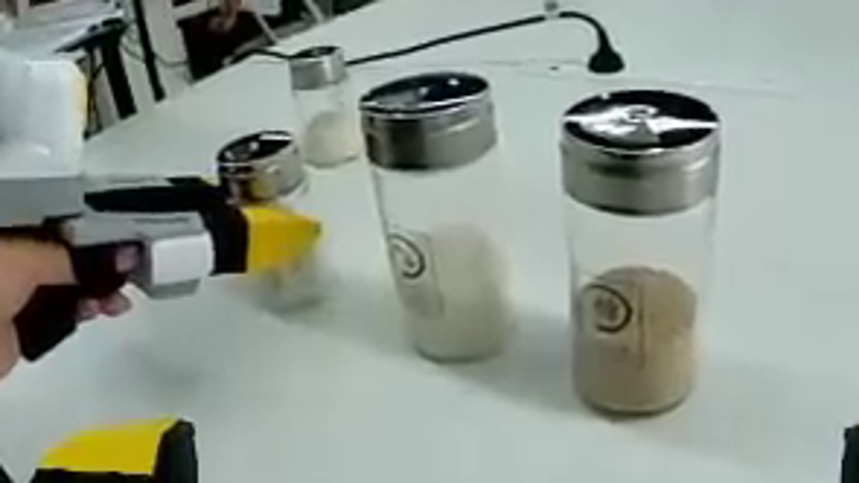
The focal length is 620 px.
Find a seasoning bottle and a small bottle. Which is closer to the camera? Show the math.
Seasoning bottle: at (636, 144), depth ≈ 18.4 cm
Small bottle: at (321, 71), depth ≈ 44.3 cm
Depths: 18.4 < 44.3
Answer: seasoning bottle
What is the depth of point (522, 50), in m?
0.710
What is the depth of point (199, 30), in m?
2.165
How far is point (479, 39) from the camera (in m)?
0.782
